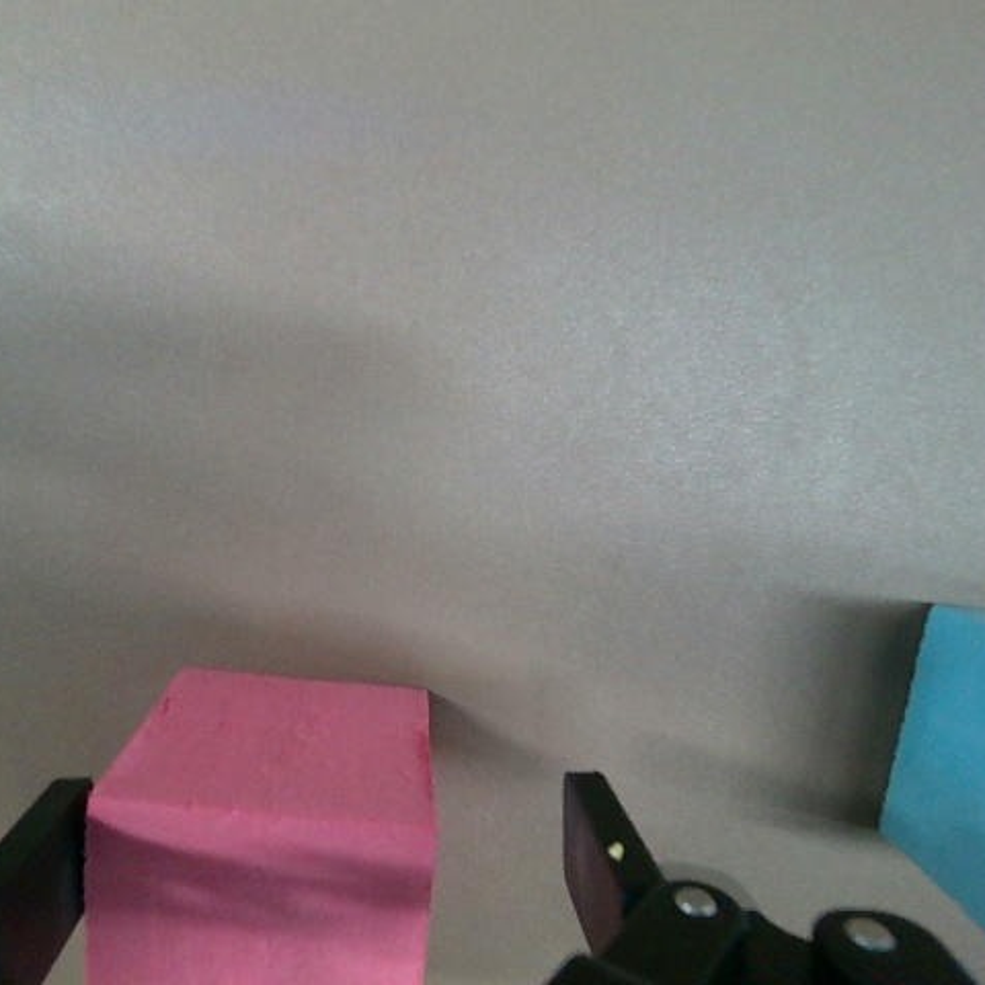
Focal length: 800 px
Setting something down next to the cyan block near (961, 799) but not between the pink block near (263, 836) and the cyan block near (961, 799), which side of the cyan block near (961, 799) should it go, left or right?

right

In a right-to-left scan of the image, is the cyan block near (961, 799) met after or before the midpoint?

before

If the image is split into two equal columns numbered 0 and 1 from the left, which holds the pink block near (263, 836), column 0 or column 1?

column 0

